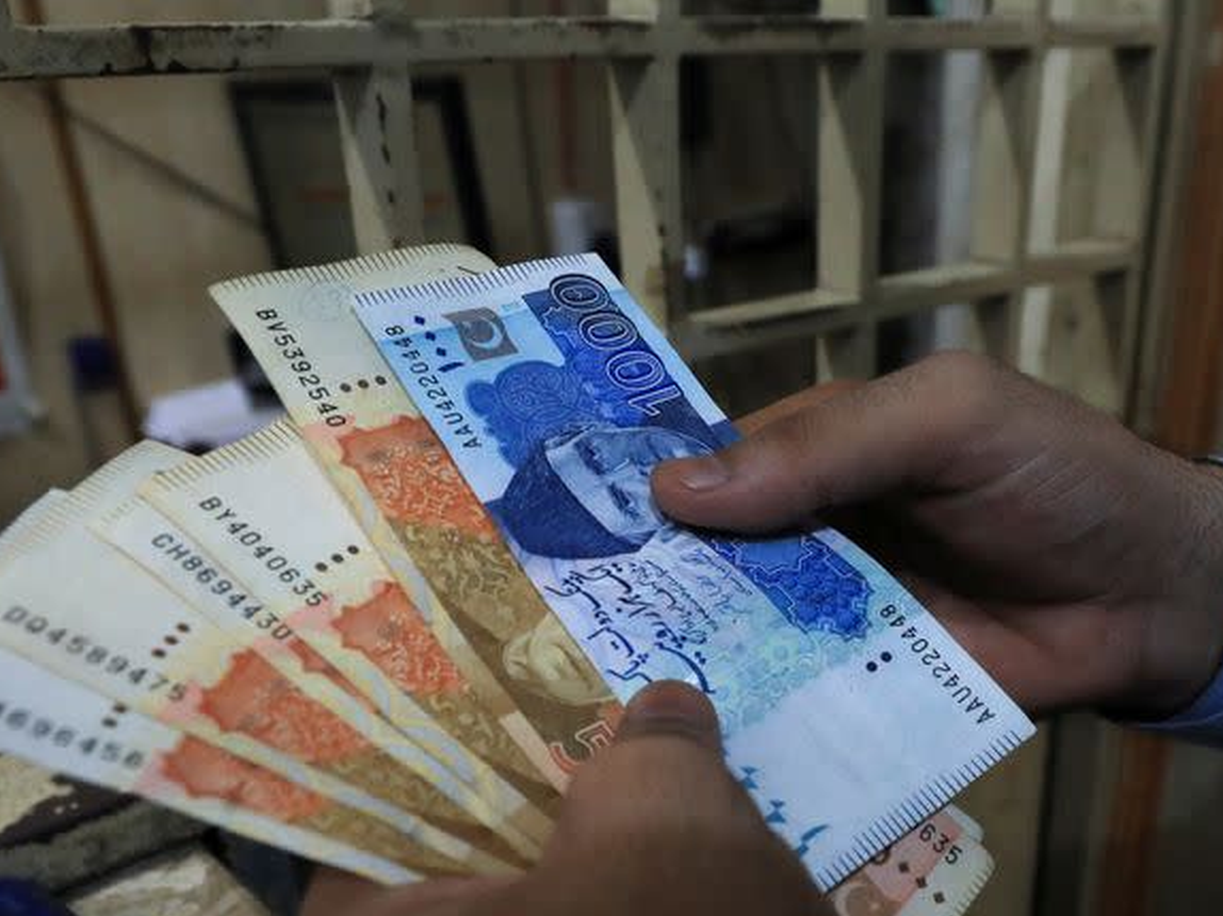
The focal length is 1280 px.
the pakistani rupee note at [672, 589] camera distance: 0.292 meters
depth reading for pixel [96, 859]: 0.345 meters
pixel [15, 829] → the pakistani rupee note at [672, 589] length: 0.191 meters
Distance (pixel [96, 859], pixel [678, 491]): 0.190 meters
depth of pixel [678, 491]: 0.293 meters
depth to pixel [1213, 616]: 0.375 meters
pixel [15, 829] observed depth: 0.340 meters
